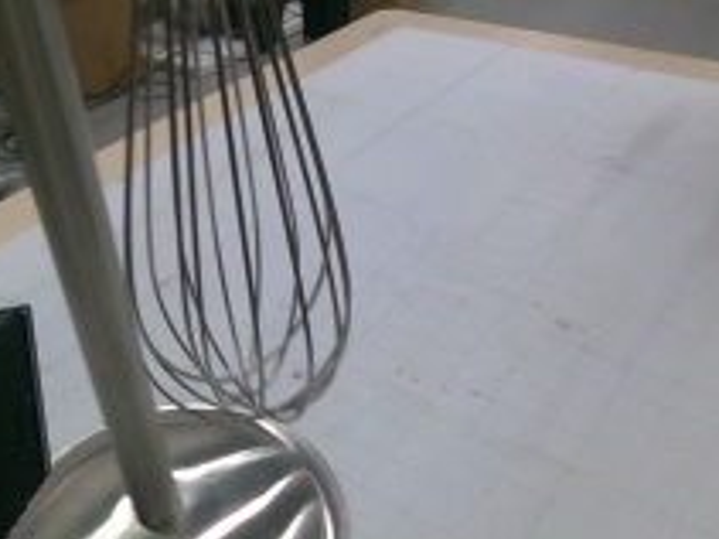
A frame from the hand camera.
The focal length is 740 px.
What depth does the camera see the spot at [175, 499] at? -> Estimated at 28.8 centimeters.
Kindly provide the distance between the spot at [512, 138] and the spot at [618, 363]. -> Looks like 25.7 centimeters.
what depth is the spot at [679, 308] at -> Somewhere near 41.5 centimeters.
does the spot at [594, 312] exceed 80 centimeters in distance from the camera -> No.
